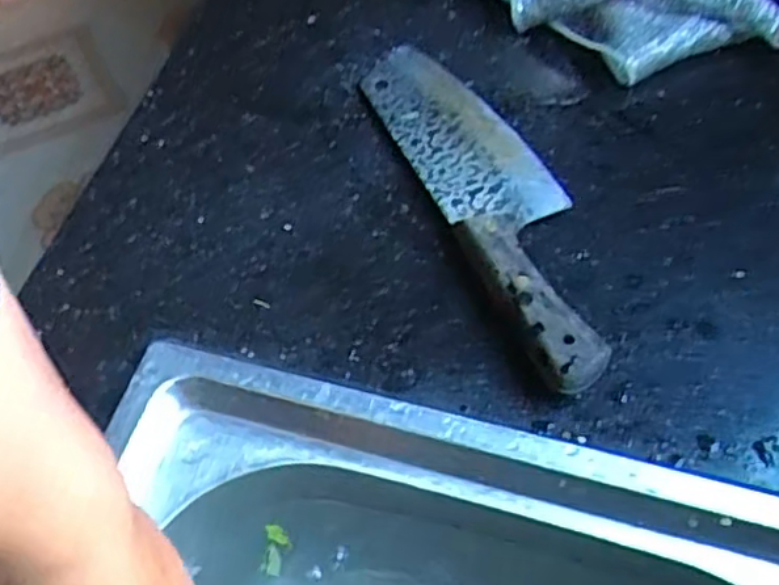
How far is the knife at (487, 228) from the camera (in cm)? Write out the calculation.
Edge pixels: (401, 45), (605, 372)
Physical span parallel to the image plane ~ 24.1 cm
Span in the image = sqrt((605 - 401)**2 + (372 - 45)**2) = 385 px
Focal length ~ 790 px
Distance = focal length * physical span / span in the image = 790 * 24.1 / 385 = 49.5 cm
